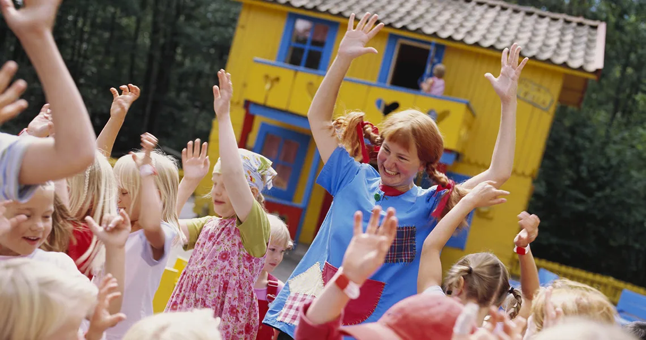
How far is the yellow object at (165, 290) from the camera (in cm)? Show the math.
Edges: (173, 268), (155, 313)
True span ~ 26.5 cm
Apparent span = sqrt((173 - 155)**2 + (313 - 268)**2) = 48 px
Focal length ~ 660 px
Distance from the camera = focal length * true span / apparent span = 660 * 26.5 / 48 = 364.4 cm
